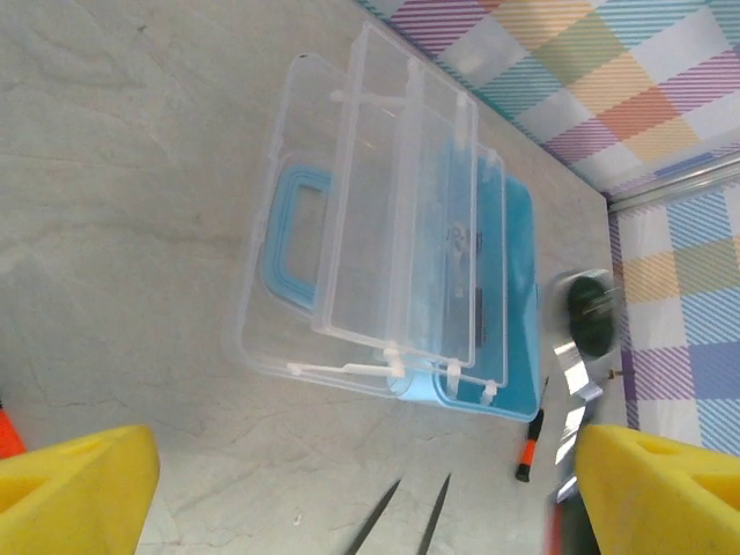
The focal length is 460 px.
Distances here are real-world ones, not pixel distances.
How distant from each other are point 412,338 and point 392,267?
48mm

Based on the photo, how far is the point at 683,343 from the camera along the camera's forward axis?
0.76 meters

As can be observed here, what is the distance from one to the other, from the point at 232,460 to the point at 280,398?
5.7 cm

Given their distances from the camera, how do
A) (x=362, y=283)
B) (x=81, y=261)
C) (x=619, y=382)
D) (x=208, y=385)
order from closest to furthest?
(x=81, y=261)
(x=208, y=385)
(x=362, y=283)
(x=619, y=382)

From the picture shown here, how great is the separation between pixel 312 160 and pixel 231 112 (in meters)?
0.08

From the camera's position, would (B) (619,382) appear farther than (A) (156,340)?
Yes

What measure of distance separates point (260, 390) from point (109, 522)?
0.921 ft

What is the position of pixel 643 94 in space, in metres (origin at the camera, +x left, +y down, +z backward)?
(-0.407, -0.269, -0.653)

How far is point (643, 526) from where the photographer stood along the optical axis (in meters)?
0.07

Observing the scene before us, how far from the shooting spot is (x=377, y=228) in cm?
46.7

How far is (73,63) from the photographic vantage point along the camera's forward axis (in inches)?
12.50

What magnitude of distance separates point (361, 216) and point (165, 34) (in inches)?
9.00

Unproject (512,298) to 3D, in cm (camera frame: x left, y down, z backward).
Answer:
(-16.3, 2.2, -49.5)

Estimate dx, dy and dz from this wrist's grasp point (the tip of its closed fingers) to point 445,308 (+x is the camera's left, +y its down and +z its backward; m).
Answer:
(-0.057, -0.015, -0.227)

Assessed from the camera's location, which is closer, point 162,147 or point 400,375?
point 400,375

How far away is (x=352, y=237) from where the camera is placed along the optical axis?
1.451ft

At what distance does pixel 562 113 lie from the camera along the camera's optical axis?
700mm

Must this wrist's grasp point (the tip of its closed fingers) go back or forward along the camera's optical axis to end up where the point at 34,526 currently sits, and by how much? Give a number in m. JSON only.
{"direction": "back", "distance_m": 0.033}

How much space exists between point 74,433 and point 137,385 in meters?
0.04

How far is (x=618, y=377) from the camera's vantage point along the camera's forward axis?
2.407 ft

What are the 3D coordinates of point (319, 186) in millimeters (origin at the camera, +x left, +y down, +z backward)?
(41, -87, -428)

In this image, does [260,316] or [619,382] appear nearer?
[260,316]

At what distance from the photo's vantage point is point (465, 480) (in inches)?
18.37

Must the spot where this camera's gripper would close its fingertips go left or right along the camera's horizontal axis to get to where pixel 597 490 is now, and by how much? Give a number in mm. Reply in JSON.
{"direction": "right", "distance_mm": 44}

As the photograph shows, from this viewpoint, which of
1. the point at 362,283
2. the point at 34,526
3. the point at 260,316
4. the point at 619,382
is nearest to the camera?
the point at 34,526

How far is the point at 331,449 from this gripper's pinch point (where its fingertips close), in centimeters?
30.6

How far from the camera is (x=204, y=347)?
0.33 meters
